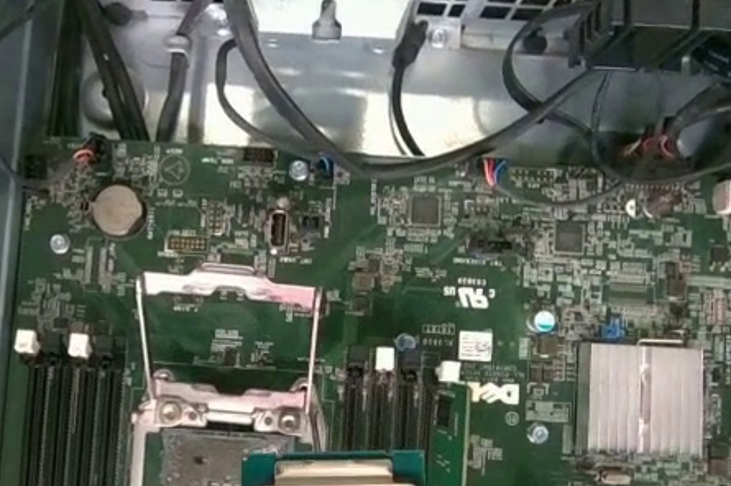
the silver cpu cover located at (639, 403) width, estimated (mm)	46
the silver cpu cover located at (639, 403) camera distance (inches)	10
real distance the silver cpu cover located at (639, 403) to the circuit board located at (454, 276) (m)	0.08
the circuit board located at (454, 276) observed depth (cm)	26
